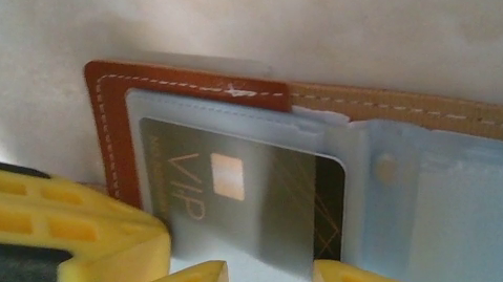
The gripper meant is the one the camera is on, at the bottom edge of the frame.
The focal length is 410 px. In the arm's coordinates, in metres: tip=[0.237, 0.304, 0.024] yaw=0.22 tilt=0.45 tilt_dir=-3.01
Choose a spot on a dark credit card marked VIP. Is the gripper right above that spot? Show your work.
Dark credit card marked VIP: at (232, 182)
Going straight down, the gripper lands at: (280, 266)
Error right in the image ~ -0.013 m
Error up in the image ~ 0.019 m
Image right, in the arm's axes = (cos(yaw), sin(yaw)) = (cos(0.22), sin(0.22)) = (0.976, 0.218)
Image up, in the arm's axes = (-sin(yaw), cos(yaw)) = (-0.218, 0.976)
Move = error right * image right + error up * image up = -0.013 * (0.976, 0.218) + 0.019 * (-0.218, 0.976) = (-0.017, 0.016) m
Goal = tip + move = (0.237, 0.304) + (-0.017, 0.016) = (0.220, 0.320) m
Distance to move = sqrt((-0.017)**2 + 0.016**2) = 0.023 m
Lined up (within 0.02 m)? 0.023 >= 0.02, so no
